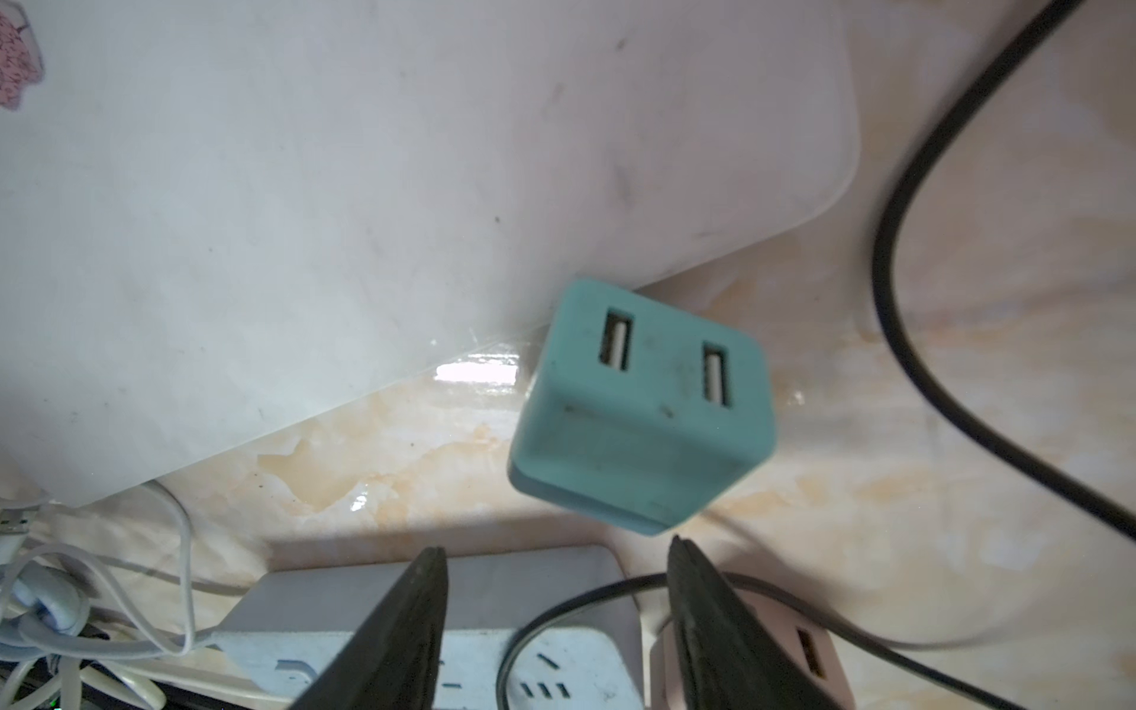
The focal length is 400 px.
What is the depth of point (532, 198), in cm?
8.1
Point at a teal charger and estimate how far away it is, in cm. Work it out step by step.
Position in the image: (645, 427)
Opposite edges: (536, 378), (766, 459)
Size in the image = sqrt((766 - 536)^2 + (459 - 378)^2) = 244 px
Real size ≈ 4.1 cm
Depth = focal length * real size / size in the image = 400 * 4.1 / 244 = 6.7 cm
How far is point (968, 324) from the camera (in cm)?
8.5
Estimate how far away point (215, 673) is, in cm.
24.6
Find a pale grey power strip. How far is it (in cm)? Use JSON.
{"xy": [302, 612], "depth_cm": 15.5}
